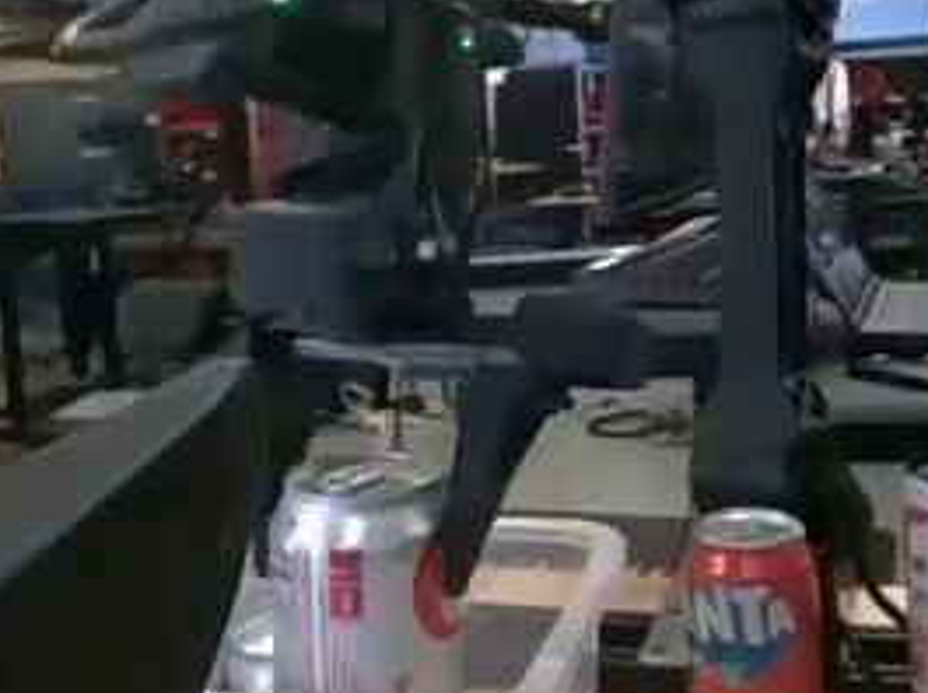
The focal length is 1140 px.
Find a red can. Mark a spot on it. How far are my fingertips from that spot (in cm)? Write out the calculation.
Where the fingertips would meet: at (640, 408), depth ≈ 11.0 cm
Red can: at (754, 586), depth ≈ 53.7 cm
Forward = object depth − fingertip depth = 53.7 − 11.0 = 42.7 cm
Right of the fingertips ≈ 9.4 cm
Down from the fingertips ≈ 15.9 cm
Distance = √(forward² + right² + down²) = √(42.7² + 9.4² + 15.9²) = 46.5 cm
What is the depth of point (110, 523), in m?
0.076
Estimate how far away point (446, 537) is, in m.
0.378
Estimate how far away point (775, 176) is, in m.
0.606
